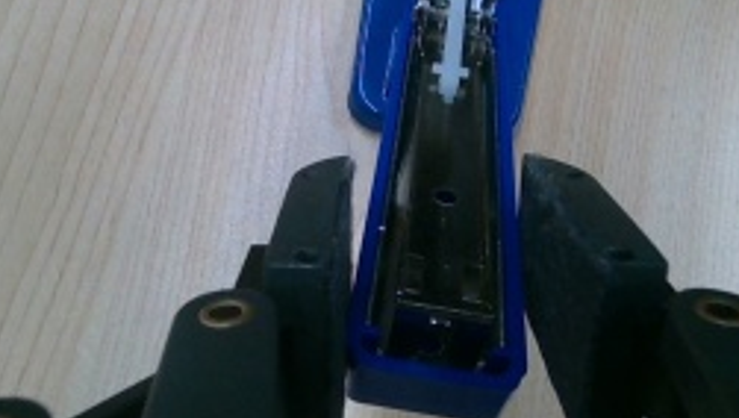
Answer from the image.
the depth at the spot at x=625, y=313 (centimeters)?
The camera is 7.3 centimeters from the spot at x=625, y=313.

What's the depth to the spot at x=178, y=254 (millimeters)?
175 millimeters.

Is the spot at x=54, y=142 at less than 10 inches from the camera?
Yes.

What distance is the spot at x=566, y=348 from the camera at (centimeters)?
It's roughly 8.3 centimeters from the lens.

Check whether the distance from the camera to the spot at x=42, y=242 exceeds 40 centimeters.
No.

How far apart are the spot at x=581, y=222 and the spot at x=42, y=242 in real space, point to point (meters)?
About 0.150 meters.

